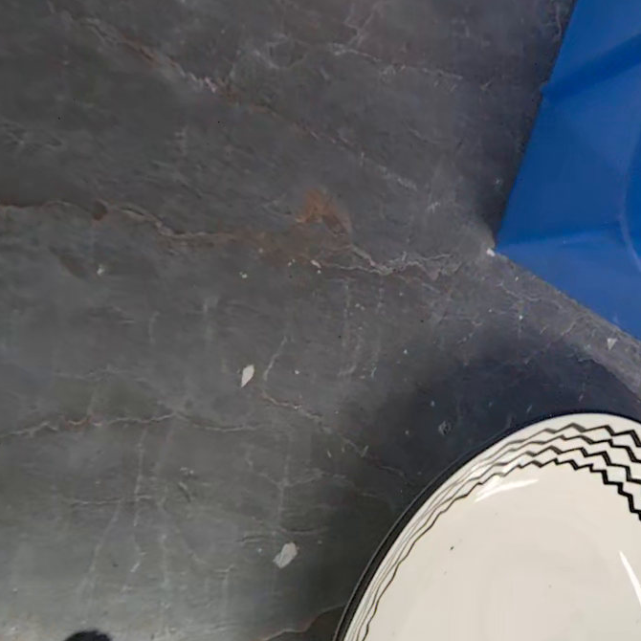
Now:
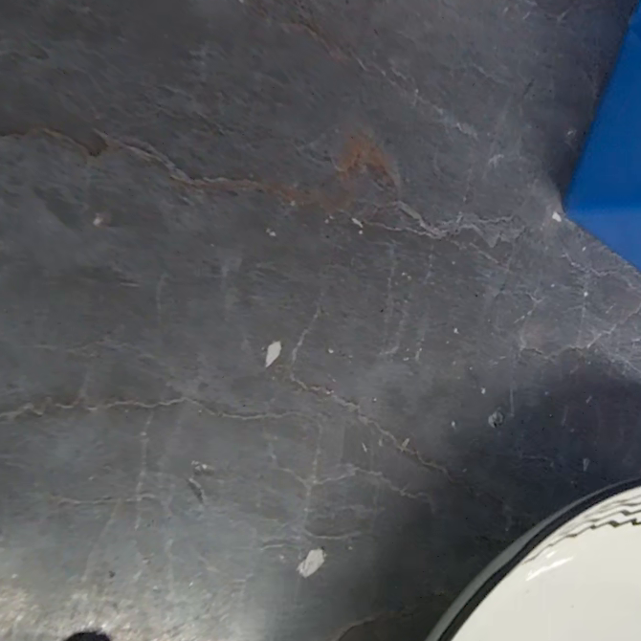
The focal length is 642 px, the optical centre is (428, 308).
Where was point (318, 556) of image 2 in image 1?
[291, 549]
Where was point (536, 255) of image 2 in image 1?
[473, 286]
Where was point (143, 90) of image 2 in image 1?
[136, 165]
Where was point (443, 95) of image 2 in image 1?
[385, 156]
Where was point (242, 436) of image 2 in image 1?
[223, 446]
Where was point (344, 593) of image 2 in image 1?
[315, 582]
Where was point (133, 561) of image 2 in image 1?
[133, 553]
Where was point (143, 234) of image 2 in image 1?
[138, 280]
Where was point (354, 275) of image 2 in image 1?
[314, 307]
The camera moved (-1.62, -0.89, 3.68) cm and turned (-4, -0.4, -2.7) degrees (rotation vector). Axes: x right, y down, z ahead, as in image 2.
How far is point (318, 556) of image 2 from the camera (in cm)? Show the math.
Same point in image 1: (291, 549)
Lens distortion: small, but non-square pixels can throw off triangulation
Depth ≈ 19.0 cm
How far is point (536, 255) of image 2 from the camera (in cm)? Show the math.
Same point in image 1: (473, 286)
Lens distortion: small
Corrected for the turn = (473, 286) rotated by (4, 0.4, 2.7) degrees = (480, 243)
Shift in x = 480 - 536 = -56 px
Pixels from centre = 480 - 428 = 52 px
Depth = (focal length * move right - pixels from centre * move ahead) / shift = (642 * (-1.62) - 52 * 3.68) / (-56) = (-1040.04 - 191.36) / (-56) = -1231.4 / (-56) = 22.0 cm
